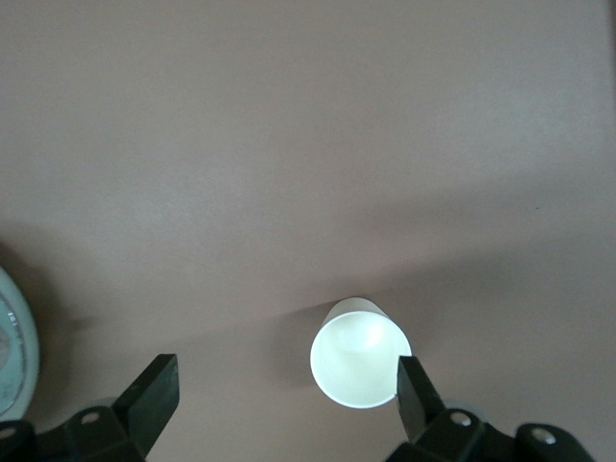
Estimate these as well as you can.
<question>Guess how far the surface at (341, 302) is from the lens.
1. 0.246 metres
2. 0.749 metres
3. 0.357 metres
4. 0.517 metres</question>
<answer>3</answer>
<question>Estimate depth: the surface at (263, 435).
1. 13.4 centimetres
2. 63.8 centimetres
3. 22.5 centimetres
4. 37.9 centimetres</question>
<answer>4</answer>
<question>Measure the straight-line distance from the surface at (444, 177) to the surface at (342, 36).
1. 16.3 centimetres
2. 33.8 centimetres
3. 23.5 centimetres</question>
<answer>1</answer>
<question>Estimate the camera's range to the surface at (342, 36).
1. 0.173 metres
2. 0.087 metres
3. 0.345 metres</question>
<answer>3</answer>
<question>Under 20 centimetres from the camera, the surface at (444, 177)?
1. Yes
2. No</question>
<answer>2</answer>
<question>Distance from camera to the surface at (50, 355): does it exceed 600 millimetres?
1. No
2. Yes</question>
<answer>1</answer>
